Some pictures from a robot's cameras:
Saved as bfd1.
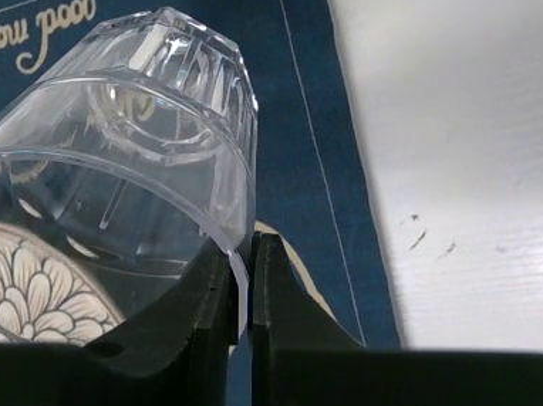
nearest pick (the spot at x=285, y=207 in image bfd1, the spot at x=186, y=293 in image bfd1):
The spot at x=186, y=293 in image bfd1
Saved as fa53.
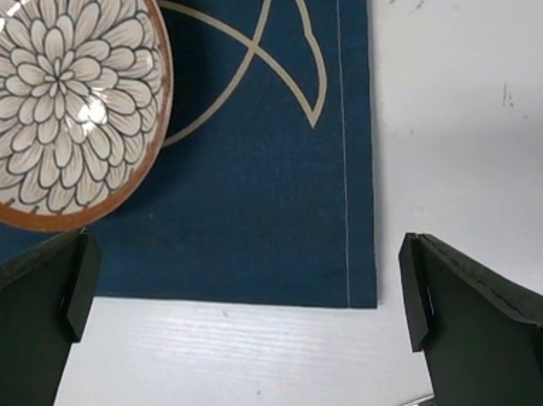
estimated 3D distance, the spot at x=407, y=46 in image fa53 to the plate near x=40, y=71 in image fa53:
25.2 cm
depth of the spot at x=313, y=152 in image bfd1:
24.9 cm
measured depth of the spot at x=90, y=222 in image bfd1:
17.5 cm
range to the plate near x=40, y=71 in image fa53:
38.8 cm
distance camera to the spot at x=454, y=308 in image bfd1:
26.4 cm
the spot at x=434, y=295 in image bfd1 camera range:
26.4 cm
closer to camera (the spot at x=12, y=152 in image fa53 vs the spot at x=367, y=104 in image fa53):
The spot at x=367, y=104 in image fa53
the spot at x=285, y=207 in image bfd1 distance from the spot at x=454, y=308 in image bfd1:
9.2 cm
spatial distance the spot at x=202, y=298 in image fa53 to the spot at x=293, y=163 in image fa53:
11.8 cm
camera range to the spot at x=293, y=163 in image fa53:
35.8 cm
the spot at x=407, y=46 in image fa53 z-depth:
32.7 cm
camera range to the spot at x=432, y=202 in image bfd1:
24.7 cm
